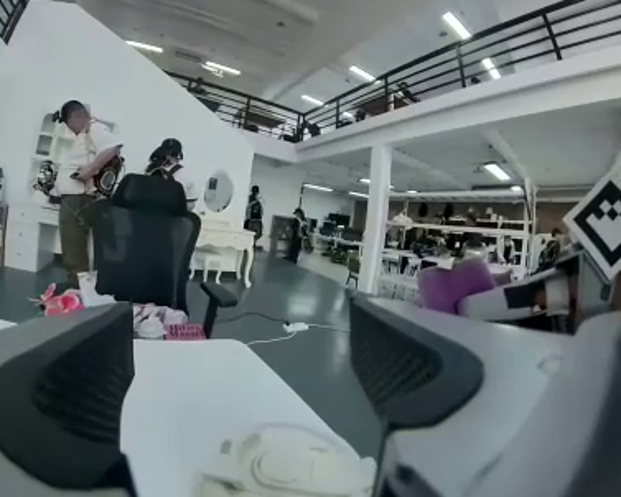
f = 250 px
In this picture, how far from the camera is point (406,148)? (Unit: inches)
I'd say 184.5 inches.

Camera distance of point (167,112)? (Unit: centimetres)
Estimated at 255.8 centimetres.

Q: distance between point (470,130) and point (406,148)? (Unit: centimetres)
Roughly 182.9 centimetres in a straight line.

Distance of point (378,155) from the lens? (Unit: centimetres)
It's 392.4 centimetres away.

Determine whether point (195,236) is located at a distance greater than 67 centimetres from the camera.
Yes

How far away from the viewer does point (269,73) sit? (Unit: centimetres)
Maybe 654.2 centimetres.

